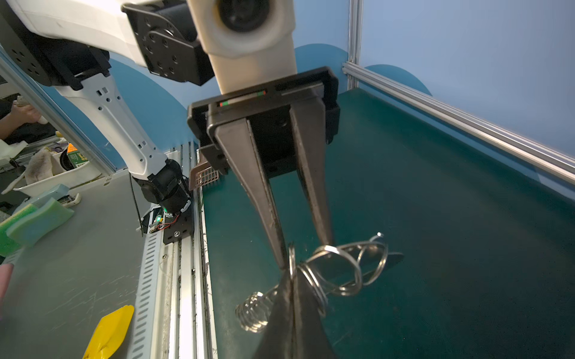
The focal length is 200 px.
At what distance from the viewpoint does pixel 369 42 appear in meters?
0.760

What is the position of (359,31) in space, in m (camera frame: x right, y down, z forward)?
(0.270, -0.477, 0.776)

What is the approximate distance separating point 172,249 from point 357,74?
0.830 m

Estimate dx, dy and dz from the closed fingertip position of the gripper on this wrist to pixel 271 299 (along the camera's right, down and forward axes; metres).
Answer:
(-0.010, 0.028, 0.031)

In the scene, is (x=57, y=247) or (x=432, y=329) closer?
(x=432, y=329)

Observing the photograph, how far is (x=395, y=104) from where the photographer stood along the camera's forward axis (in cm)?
73.8

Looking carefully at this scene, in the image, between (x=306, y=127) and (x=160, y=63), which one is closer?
(x=306, y=127)

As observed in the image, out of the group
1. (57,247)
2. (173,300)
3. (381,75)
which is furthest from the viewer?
(381,75)

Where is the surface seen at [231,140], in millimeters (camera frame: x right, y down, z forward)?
(-36, -14, 124)

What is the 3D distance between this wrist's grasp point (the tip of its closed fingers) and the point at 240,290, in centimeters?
35.1

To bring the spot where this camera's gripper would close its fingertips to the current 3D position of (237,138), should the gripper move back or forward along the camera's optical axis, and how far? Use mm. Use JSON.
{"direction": "forward", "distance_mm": 30}

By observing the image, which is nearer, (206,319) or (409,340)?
(409,340)

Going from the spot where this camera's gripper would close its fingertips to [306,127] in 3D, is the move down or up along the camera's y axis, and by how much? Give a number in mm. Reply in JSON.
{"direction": "up", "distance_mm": 72}

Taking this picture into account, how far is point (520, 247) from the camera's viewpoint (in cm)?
35.6

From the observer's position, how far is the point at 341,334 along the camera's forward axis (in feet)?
1.030

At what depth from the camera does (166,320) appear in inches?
14.57

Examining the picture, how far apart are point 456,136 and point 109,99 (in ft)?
2.684

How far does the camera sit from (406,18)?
598 millimetres

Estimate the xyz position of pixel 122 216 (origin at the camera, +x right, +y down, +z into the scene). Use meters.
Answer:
(-0.477, 0.139, 0.574)

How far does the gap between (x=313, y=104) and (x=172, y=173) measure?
460mm

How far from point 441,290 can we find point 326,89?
38.1cm

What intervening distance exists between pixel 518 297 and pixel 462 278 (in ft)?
0.225

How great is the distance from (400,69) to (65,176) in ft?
3.885

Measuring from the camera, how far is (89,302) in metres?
0.417

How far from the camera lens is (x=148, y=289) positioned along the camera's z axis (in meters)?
0.416

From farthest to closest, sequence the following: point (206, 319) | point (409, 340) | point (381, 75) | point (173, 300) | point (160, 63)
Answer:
1. point (381, 75)
2. point (173, 300)
3. point (206, 319)
4. point (409, 340)
5. point (160, 63)

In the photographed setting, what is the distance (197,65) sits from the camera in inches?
7.55
